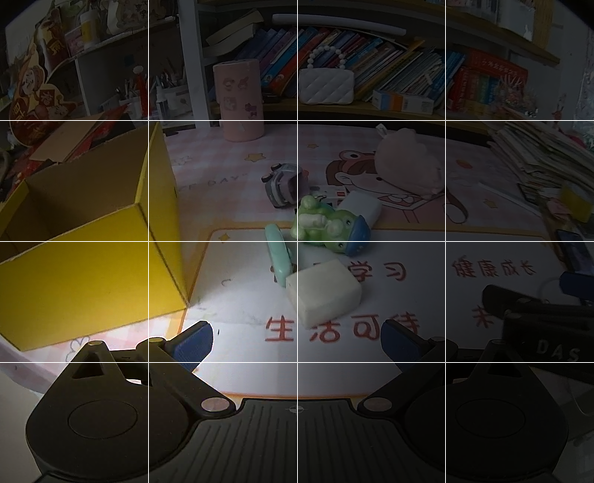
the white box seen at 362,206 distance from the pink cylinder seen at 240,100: 325 millimeters
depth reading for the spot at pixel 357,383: 195 millimeters
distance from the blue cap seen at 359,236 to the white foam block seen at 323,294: 77 millimeters
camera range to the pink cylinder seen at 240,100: 447 millimeters
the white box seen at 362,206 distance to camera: 308 millimeters
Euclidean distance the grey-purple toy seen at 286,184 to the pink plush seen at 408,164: 173 millimeters
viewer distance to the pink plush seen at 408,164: 342 millimeters
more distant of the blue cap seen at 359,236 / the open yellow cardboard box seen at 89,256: The blue cap
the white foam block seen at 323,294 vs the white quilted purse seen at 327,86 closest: The white foam block
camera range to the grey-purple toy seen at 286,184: 311 millimeters
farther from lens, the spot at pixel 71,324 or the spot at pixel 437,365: The spot at pixel 71,324
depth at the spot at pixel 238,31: 459 millimeters
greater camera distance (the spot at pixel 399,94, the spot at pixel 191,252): The spot at pixel 399,94
